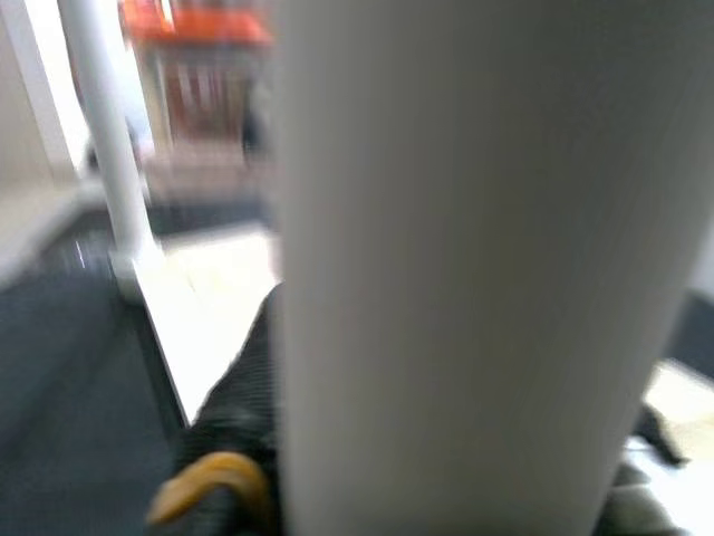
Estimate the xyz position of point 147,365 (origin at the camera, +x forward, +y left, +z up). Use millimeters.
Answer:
(410, 191, -94)

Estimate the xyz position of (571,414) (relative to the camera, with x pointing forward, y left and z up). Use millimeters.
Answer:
(58, -28, -20)

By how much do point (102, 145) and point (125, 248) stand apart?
0.338 feet

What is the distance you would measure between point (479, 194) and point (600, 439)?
0.04 m

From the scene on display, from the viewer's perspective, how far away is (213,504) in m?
0.06

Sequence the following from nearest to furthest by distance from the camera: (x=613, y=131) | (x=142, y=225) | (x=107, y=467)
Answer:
(x=613, y=131) → (x=107, y=467) → (x=142, y=225)

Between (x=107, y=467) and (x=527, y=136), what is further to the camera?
(x=107, y=467)

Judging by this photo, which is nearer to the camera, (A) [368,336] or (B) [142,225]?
(A) [368,336]

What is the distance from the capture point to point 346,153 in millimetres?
51

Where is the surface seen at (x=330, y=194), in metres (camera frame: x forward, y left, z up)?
(0.053, 0.003, 0.008)

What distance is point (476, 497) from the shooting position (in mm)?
64

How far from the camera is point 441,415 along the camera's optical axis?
5.8 centimetres

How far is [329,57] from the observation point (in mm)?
48

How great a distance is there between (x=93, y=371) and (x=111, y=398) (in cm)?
4.7

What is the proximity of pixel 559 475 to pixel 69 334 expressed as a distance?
505mm

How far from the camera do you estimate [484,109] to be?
4.5cm

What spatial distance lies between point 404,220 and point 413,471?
3.6 centimetres

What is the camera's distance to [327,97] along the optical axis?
5.0 cm

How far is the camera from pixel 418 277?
0.171ft

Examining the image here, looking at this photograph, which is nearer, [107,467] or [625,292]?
[625,292]

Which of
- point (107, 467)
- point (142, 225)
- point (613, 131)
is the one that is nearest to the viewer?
point (613, 131)

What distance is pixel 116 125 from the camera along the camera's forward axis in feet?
1.31

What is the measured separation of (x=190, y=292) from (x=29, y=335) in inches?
6.40
